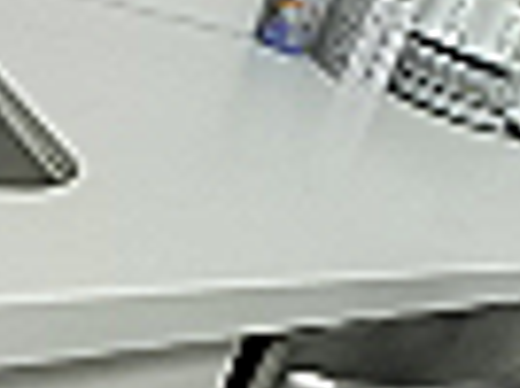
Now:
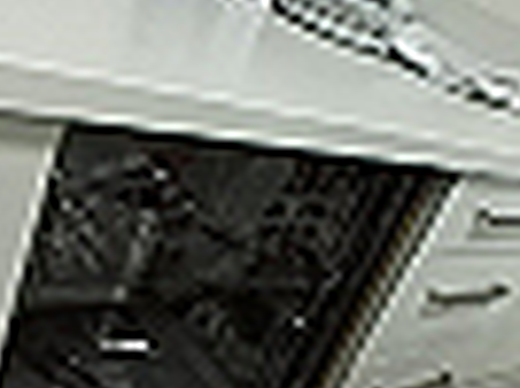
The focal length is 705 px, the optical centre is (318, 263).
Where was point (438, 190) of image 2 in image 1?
out of view
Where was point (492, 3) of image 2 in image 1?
out of view
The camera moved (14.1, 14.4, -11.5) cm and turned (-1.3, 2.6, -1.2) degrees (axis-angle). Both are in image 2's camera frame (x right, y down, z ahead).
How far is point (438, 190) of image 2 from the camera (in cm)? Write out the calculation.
Same point in image 1: out of view, so can't triangulate
Estimated depth ≈ 105.0 cm
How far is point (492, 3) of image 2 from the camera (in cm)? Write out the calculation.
Same point in image 1: out of view, so can't triangulate
Estimated depth ≈ 155.6 cm
